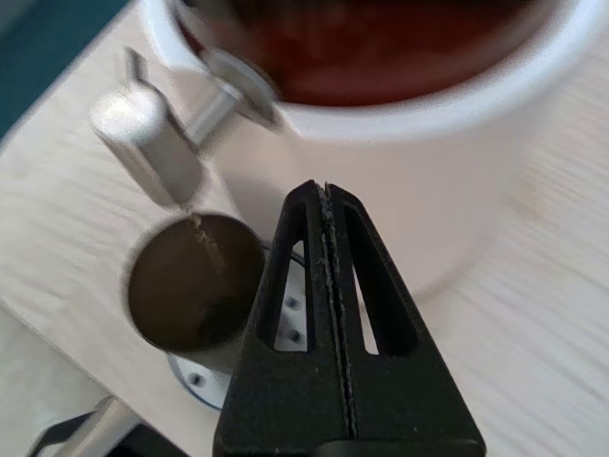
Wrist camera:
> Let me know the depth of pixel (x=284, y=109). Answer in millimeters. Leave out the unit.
190
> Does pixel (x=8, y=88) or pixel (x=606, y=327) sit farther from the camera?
pixel (x=8, y=88)
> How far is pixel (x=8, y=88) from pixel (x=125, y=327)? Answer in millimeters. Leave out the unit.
810
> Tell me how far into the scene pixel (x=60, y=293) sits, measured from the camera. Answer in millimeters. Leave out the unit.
426
